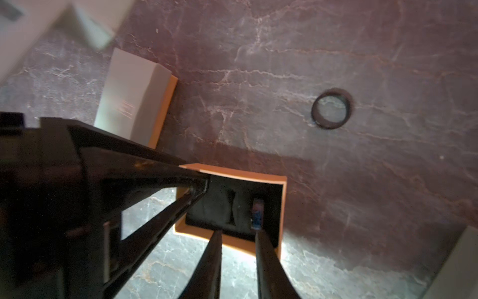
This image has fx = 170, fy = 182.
For this frame, decide whether the end effector is aligned with the box near x=246, y=246 to within 0.42 inches.
[A] Yes [B] No
Answer:
[B] No
If the end effector travels 0.94 inches straight along where it's pointed, does it stop short of the box near x=246, y=246?
[A] No [B] Yes
Answer:
[A] No
